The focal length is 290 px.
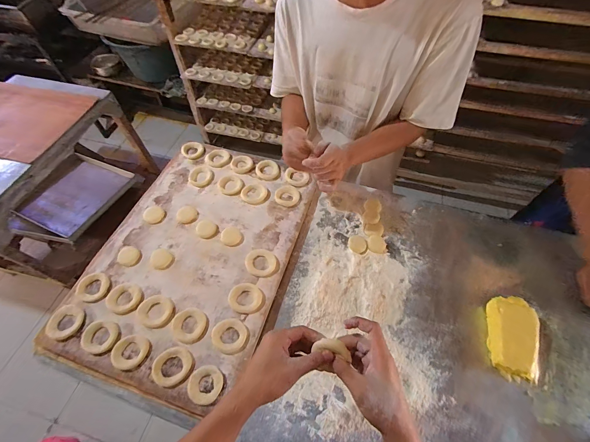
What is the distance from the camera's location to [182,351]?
553mm

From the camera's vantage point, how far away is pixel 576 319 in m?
0.591

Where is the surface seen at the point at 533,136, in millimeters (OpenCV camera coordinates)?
(1200, -427, 1434)

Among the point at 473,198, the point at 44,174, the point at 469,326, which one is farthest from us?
the point at 473,198

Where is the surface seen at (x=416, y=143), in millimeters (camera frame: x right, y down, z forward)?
(684, -437, 1602)

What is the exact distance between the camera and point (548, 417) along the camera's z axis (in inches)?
19.54

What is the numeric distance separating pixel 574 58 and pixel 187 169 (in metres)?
1.390

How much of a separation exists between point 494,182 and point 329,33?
160.0 cm

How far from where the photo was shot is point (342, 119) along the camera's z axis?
29.56 inches

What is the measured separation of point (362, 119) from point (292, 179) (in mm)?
235

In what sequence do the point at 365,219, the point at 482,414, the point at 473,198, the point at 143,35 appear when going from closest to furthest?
1. the point at 482,414
2. the point at 365,219
3. the point at 143,35
4. the point at 473,198

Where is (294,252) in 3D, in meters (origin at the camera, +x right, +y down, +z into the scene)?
(0.000, 0.075, 0.681)

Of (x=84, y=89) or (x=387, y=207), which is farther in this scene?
(x=84, y=89)

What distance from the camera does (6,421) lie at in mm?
1230

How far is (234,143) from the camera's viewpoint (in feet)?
6.930

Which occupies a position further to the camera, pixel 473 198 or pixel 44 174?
pixel 473 198

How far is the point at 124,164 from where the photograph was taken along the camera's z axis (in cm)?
186.0

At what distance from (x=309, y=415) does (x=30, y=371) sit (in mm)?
1534

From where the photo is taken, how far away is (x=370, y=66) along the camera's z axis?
0.632m

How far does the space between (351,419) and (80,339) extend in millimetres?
540

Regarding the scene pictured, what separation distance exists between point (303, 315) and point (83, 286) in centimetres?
48.7

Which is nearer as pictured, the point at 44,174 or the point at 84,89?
the point at 44,174

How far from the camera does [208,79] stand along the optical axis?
5.459 ft
